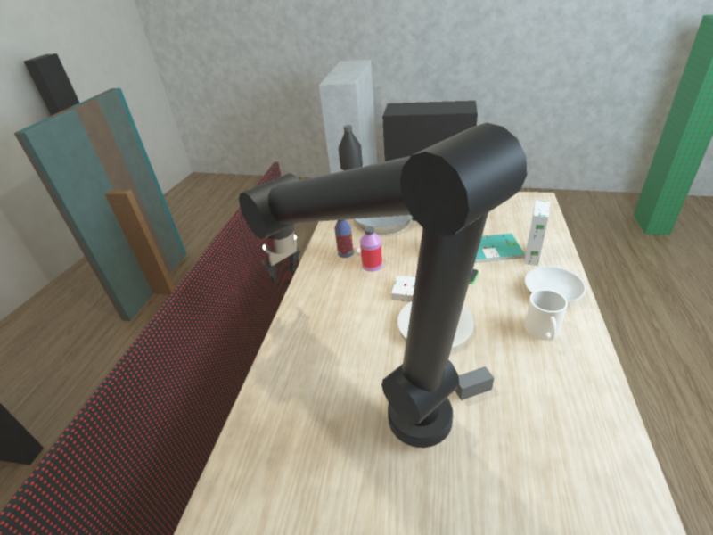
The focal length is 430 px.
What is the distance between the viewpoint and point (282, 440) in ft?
3.032

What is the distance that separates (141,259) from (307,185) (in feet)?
7.467

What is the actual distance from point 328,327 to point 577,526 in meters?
0.699

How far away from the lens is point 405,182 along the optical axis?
21.01 inches

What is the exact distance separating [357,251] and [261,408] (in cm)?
62.4

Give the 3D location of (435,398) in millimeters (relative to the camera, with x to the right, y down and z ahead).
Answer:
(151, 250, 818)

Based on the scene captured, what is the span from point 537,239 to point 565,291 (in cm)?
16.9

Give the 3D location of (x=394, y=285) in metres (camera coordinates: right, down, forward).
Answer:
(0.112, 0.054, 1.263)

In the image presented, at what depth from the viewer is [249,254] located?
1.580m

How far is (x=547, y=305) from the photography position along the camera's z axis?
111.5cm

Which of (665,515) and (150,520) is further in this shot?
(150,520)

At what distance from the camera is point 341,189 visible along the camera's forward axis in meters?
0.670

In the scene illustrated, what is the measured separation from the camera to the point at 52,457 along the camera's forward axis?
794 millimetres

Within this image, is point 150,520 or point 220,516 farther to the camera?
point 150,520

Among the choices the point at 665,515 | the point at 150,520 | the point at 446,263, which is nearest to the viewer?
the point at 446,263

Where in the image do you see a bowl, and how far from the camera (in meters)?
[556,282], 1.249 meters

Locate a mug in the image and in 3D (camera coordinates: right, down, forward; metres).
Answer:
[545, 320], at (0.463, 0.130, 1.046)

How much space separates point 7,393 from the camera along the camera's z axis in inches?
89.03

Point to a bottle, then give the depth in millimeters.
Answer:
[371,251], 1321 millimeters

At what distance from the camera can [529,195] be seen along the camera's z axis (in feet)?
5.473
